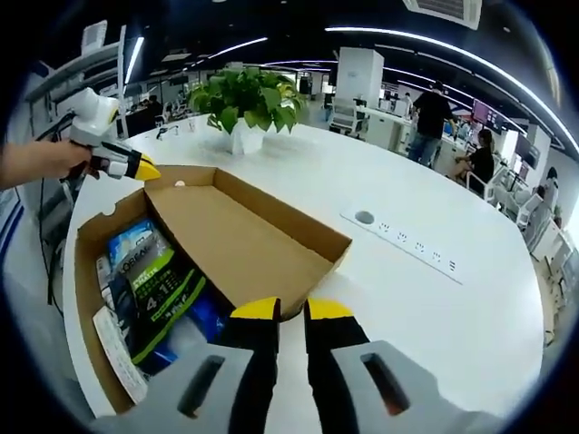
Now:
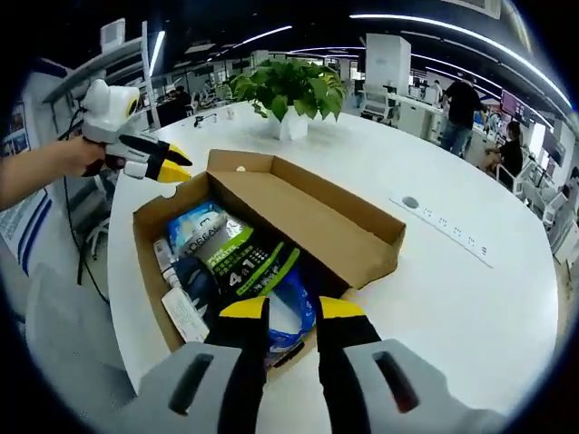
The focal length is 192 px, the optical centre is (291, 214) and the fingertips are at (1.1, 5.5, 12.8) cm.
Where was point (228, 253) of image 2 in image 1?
[149, 276]
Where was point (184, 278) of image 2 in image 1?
[115, 298]
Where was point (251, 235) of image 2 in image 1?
[171, 259]
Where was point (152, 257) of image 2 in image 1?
[91, 275]
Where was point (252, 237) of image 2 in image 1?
[172, 261]
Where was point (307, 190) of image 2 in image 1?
[247, 204]
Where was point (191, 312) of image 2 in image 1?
[114, 334]
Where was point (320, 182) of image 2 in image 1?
[261, 196]
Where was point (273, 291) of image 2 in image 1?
[184, 318]
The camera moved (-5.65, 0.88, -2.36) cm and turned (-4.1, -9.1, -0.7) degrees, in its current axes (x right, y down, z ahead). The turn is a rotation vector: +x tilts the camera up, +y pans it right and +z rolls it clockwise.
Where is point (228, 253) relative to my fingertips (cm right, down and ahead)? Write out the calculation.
Same point in image 1: (149, 276)
Lens distortion: too large to triangulate
Depth ≈ 21.3 cm
Right of the camera ≈ -7.4 cm
Down from the camera ≈ 4.6 cm
From the fingertips = (right, down, depth) - fingertips = (-7.4, 4.6, 21.3) - (1.1, 5.5, 12.8) = (-8.5, -0.9, 8.5) cm
Is that point where the fingertips would close? no
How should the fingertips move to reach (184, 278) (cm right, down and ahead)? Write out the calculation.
Same point in image 1: (115, 298)
Lens distortion: too large to triangulate
Depth ≈ 20.2 cm
Right of the camera ≈ -13.2 cm
Down from the camera ≈ 7.9 cm
From the fingertips = (right, down, depth) - fingertips = (-13.2, 7.9, 20.2) - (1.1, 5.5, 12.8) = (-14.3, 2.4, 7.4) cm
Is that point where the fingertips would close? no
